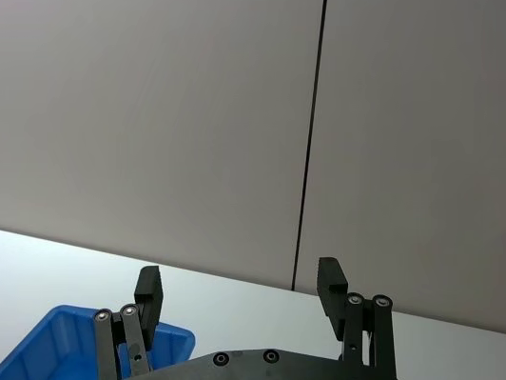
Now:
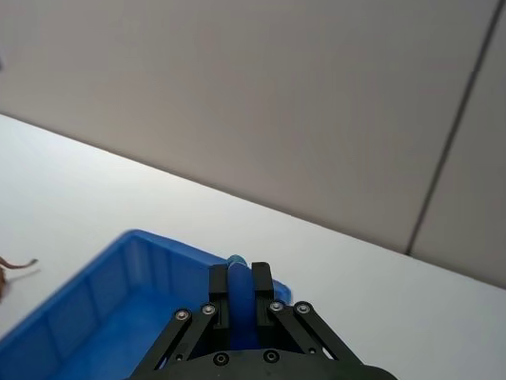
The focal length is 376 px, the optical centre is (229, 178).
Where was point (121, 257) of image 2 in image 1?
[50, 332]
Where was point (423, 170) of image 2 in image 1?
[288, 223]
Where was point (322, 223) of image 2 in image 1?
[224, 274]
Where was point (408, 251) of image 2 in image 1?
[293, 288]
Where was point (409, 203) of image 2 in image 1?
[284, 249]
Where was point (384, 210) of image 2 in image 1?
[268, 257]
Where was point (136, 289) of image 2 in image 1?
[65, 358]
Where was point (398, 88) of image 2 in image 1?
[260, 165]
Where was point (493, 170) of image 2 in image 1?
[333, 218]
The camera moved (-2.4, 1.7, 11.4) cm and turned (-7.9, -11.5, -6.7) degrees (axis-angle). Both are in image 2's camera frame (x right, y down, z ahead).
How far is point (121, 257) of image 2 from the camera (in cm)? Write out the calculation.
Match in image 1: (50, 332)
Lens distortion: small
With the camera's turn undone = (50, 332) rotated by (7.9, 11.5, 6.7) degrees = (129, 251)
Disparity in x = 129 - 121 = 8 px, too small to triangulate
Estimated depth: about 37.3 cm
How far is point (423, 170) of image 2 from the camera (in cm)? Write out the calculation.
Match in image 1: (288, 223)
Lens distortion: small
With the camera's turn undone = (288, 223) rotated by (7.9, 11.5, 6.7) degrees = (365, 183)
Disparity in x = 365 - 423 = -58 px
Pixels from centre = 365 - 229 = 136 px
Depth = (focal length * move right - pixels from centre * move ahead) / disparity = (376 * (-2.4) - 136 * 11.4) / (-58) = (-902.4 - 1550.4) / (-58) = -2452.8 / (-58) = 42.3 cm
